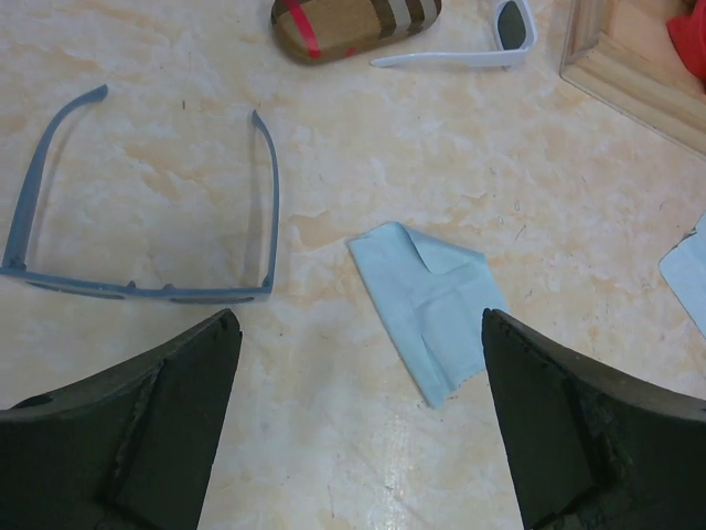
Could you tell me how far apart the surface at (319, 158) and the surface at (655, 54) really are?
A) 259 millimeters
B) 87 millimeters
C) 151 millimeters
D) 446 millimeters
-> D
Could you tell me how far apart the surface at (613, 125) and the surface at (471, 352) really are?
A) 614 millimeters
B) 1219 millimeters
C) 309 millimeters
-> C
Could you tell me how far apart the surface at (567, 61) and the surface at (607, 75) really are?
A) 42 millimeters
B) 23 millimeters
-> A
